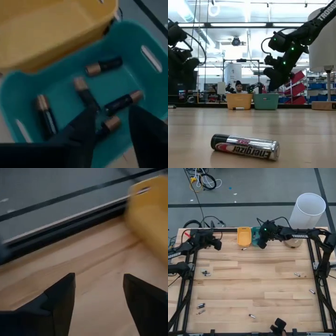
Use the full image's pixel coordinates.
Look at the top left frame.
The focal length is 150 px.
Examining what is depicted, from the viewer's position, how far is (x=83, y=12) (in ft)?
0.72

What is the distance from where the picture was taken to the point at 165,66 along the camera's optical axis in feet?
0.49

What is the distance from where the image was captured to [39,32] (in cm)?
20.7

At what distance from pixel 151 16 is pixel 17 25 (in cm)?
149.1

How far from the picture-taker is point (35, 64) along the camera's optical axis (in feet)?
0.47

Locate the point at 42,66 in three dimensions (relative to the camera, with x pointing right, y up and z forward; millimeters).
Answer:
(-41, 17, 154)

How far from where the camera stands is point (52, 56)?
15.0 cm

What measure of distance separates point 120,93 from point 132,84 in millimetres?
20

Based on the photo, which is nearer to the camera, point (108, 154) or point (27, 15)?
point (108, 154)

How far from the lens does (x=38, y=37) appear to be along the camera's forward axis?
0.673 feet

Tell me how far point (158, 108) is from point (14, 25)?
20.3 centimetres

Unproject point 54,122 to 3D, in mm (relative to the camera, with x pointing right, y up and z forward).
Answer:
(-31, -41, 161)

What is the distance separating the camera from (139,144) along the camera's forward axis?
7.9 cm

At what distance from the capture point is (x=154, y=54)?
15.3 cm

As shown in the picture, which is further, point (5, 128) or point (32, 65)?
point (5, 128)

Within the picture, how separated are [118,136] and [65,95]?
76 millimetres

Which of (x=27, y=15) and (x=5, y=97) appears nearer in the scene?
(x=5, y=97)
